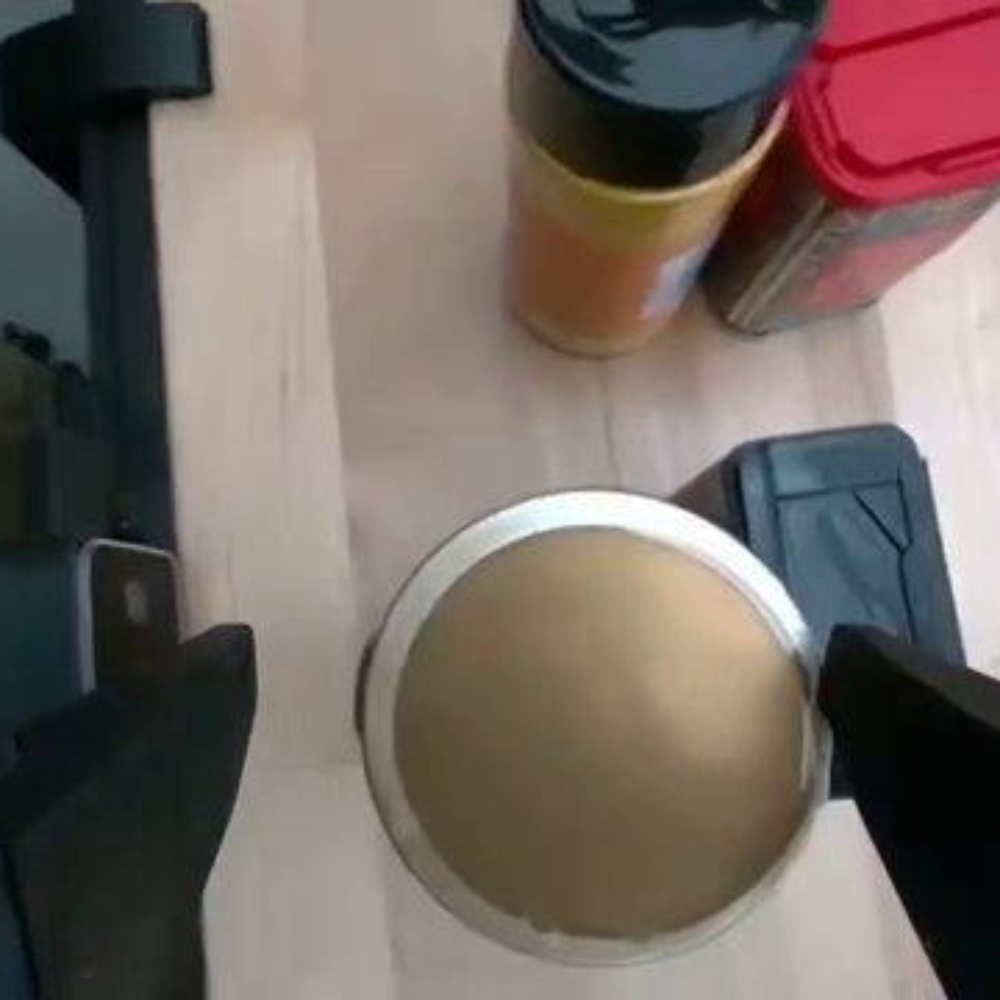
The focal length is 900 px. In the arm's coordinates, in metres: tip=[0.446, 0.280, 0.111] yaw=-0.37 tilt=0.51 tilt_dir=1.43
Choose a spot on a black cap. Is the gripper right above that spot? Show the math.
Black cap: pixel (648, 79)
Spot straight below the gripper: (547, 656)
Error right in the image ≈ 0.015 m
Error up in the image ≈ 0.078 m
Image right, in the arm's axes = (cos(yaw), sin(yaw)) = (cos(-0.37), sin(-0.37)) = (0.932, -0.362)
Image up, in the arm's axes = (-sin(yaw), cos(yaw)) = (0.362, 0.932)
Move = error right × image right + error up × image up = 0.015 × (0.932, -0.362) + 0.078 × (0.362, 0.932) = (0.042, 0.067) m
Goal = tip + move = (0.446, 0.280) + (0.042, 0.067) = (0.488, 0.347) m
Distance to move = √(0.042² + 0.067²) = 0.079 m
Lined up (within 0.02 m)? 0.079 ≥ 0.02, so no
